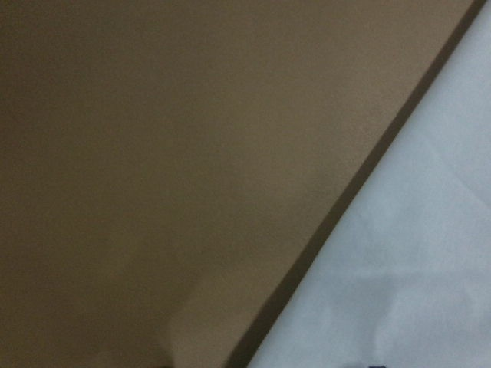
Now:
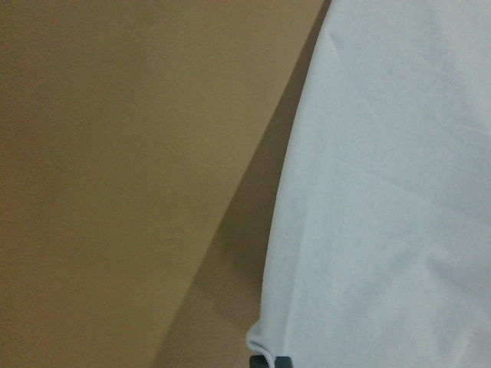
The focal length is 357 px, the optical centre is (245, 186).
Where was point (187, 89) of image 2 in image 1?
[229, 56]
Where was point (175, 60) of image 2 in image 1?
[223, 11]
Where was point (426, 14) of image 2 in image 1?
out of view
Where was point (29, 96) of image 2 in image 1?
out of view
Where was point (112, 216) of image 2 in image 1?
[72, 209]
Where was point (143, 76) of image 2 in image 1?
[172, 19]
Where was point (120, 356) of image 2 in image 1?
out of view
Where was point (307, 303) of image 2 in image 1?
out of view
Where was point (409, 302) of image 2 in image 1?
out of view
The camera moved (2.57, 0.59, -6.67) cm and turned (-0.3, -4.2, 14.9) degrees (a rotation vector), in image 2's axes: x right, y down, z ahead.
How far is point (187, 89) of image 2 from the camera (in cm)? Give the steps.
Match in image 1: (229, 56)
Lens distortion: small
Without the rotation = (229, 56) rotated by (0.3, 4.2, -14.9) degrees = (222, 60)
Disparity in x = 222 − 187 = 35 px
Pixels from centre = 222 − 245 = -23 px
Depth = (focal length × move right − pixels from centre × move ahead) ÷ disparity = (357 × 2.57 − (-23) × (-6.67)) ÷ 35 = (917.49 − 153.41) ÷ 35 = 764.08 ÷ 35 = 21.8 cm
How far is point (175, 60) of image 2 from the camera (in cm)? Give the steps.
Match in image 1: (223, 11)
Lens distortion: small
Without the rotation = (223, 11) rotated by (0.3, 4.2, -14.9) degrees = (205, 18)
Disparity in y = 18 − 60 = -42 px
Pixels from centre = 18 − 186 = -168 px
Depth = (focal length × move down − pixels from centre × move ahead) ÷ disparity = (357 × 0.59 − (-168) × (-6.67)) ÷ (-42) = (210.63 − 1120.56) ÷ (-42) = -909.93 ÷ (-42) = 21.7 cm
